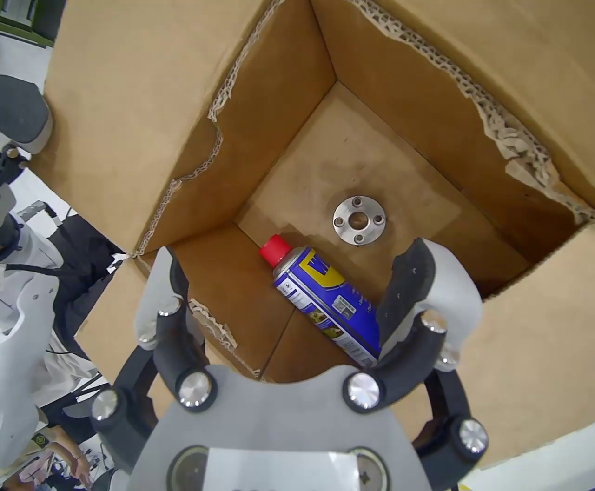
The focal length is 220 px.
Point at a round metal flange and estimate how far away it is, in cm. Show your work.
Position in the image: (360, 219)
Edge pixels: (341, 202), (377, 238)
Size in the image = √((377 − 341)² + (238 − 202)²) = 51 px
True size ≈ 5.9 cm
Depth = focal length × true size ÷ size in the image = 220 × 5.9 ÷ 51 = 25.5 cm
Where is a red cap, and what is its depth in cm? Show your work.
Position in the image: (275, 249)
Edge pixels: (266, 259), (284, 240)
Size in the image = √((284 − 266)² + (259 − 240)²) = 26 px
True size ≈ 3.3 cm
Depth = focal length × true size ÷ size in the image = 220 × 3.3 ÷ 26 = 27.9 cm
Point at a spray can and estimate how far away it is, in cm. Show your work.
Position in the image: (310, 283)
Edge pixels: (308, 316), (343, 278)
Size in the image = √((343 − 308)² + (316 − 278)²) = 52 px
True size ≈ 6.0 cm
Depth = focal length × true size ÷ size in the image = 220 × 6.0 ÷ 52 = 25.4 cm
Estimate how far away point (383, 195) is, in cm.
25.4
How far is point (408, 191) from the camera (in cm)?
24.5
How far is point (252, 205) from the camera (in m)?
0.31
